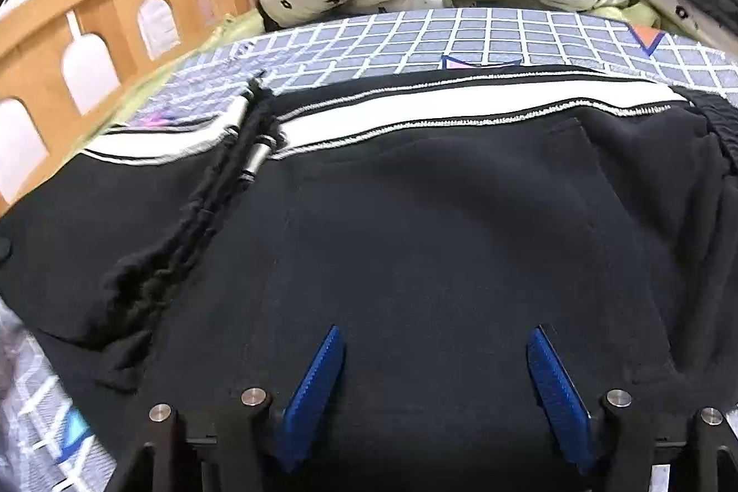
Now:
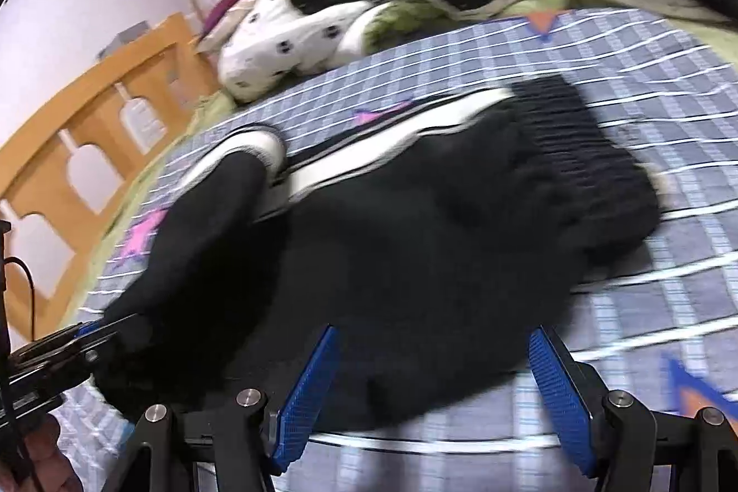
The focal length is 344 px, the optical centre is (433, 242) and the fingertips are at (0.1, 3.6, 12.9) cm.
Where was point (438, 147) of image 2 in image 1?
[596, 124]
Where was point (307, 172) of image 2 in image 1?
[396, 103]
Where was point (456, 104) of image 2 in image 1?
[614, 85]
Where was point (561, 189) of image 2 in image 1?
out of view
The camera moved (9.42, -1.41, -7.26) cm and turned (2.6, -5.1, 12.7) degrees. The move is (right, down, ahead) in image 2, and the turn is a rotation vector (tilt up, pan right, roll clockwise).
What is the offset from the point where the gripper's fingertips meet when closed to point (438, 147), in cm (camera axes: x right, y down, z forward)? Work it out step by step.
Same point in image 1: (596, 124)
Lens distortion: too large to triangulate
Estimated depth ~ 22.8 cm
Right of the camera = (x - centre x) * depth / focal length = (438 - 433) * 22.8 / 344 = 0.3 cm
Down from the camera = (y - centre y) * depth / focal length = (147 - 242) * 22.8 / 344 = -6.3 cm
From the fingertips = (right, down, depth) - fingertips = (0.3, -6.3, 22.8) - (0.1, 3.6, 12.9) = (0.2, -9.9, 9.9) cm
Between the fingers? no
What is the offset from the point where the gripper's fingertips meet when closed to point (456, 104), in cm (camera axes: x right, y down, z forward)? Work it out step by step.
Same point in image 1: (614, 85)
Lens distortion: too large to triangulate
Estimated depth ~ 24.5 cm
Right of the camera ~ 1.7 cm
Down from the camera ~ -10.4 cm
From the fingertips = (right, down, depth) - fingertips = (1.7, -10.4, 24.5) - (0.1, 3.6, 12.9) = (1.6, -14.0, 11.6) cm
Between the fingers? no
